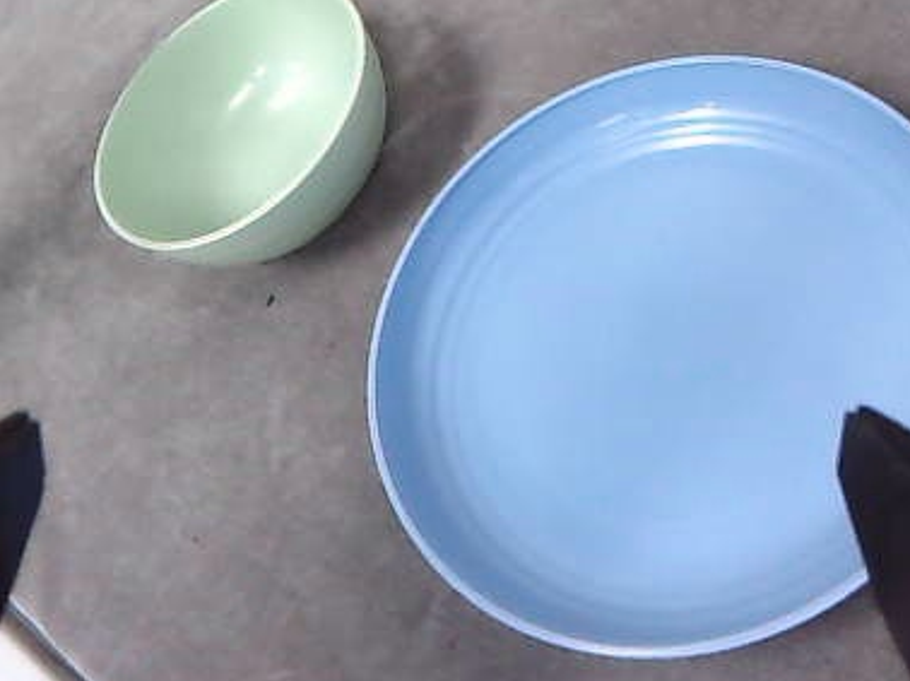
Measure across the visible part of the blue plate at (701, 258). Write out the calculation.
Actual span ≈ 19.5 cm
Opposite edges: (476, 602), (882, 104)
Span in the image = √((882 − 476)² + (602 − 104)²) = 643 px
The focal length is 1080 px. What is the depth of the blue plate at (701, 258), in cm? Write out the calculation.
Depth = focal length × actual span / span in the image = 1080 × 19.5 / 643 = 32.8 cm
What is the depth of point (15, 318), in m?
0.529
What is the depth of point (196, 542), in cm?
40.6
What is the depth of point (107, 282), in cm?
51.2
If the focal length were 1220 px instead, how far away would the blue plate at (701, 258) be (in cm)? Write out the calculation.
Depth = focal length × actual span / span in the image = 1220 × 19.5 / 643 = 37.0 cm
